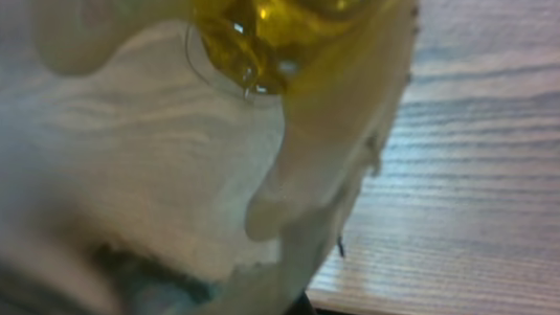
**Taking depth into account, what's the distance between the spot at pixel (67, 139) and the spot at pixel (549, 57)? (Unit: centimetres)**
That's roughly 26.5 cm.

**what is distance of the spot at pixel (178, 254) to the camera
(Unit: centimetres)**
The depth is 26.7 cm.

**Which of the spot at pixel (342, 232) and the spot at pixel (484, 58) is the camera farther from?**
Probably the spot at pixel (342, 232).

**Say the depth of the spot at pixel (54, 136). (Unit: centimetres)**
The depth is 22.4 cm.

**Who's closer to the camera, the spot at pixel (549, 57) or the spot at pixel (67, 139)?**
The spot at pixel (549, 57) sits closer.

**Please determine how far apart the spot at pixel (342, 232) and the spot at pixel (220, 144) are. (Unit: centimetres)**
About 9.3 cm apart.

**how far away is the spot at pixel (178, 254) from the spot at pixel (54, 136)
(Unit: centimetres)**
It comes to 12.3 cm.

